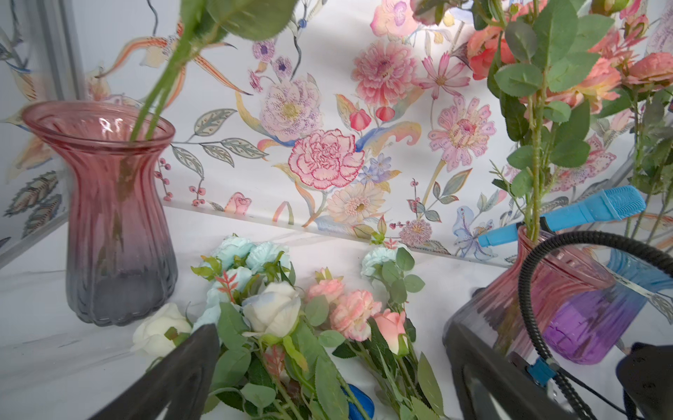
<question>In this image, is the pink rose located at (326, 161) narrower than 300 millimeters? Answer yes or no.</question>
<answer>Yes.</answer>
<question>depth of the pink rose located at (326, 161)
No need to be exact. Answer in a sentence.</question>
<answer>The z-distance from the camera to the pink rose located at (326, 161) is 507 millimeters.</answer>
